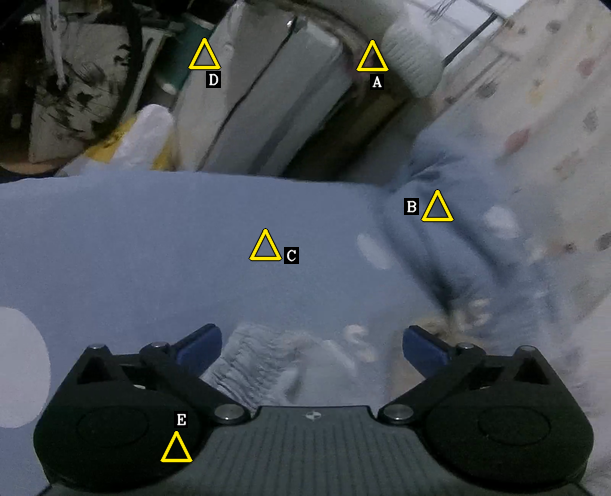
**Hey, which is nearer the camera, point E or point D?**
Point E

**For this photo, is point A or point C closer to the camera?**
Point C

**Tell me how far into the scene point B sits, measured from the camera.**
23.9 inches

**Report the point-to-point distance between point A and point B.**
17.6 inches

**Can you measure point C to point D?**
27.7 inches

